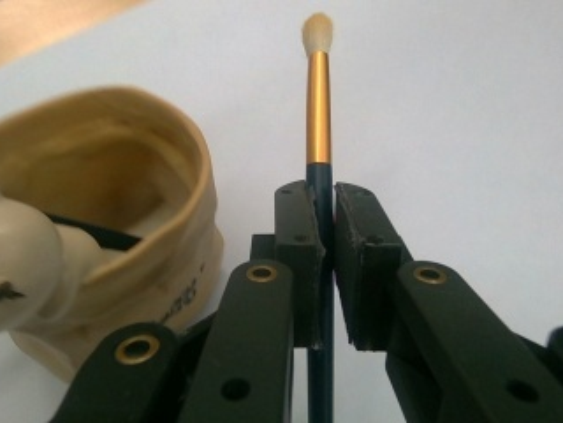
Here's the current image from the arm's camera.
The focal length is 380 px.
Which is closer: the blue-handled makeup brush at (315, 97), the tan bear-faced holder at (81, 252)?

Should be the tan bear-faced holder.

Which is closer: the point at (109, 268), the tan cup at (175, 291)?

Should be the point at (109, 268).

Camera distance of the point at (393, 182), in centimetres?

Maybe 21.3 cm.

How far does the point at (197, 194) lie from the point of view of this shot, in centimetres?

About 11.0 cm from the camera.

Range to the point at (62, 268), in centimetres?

Approximately 8.6 cm.

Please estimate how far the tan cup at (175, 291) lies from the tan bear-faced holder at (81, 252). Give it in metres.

Close to 0.040 m.

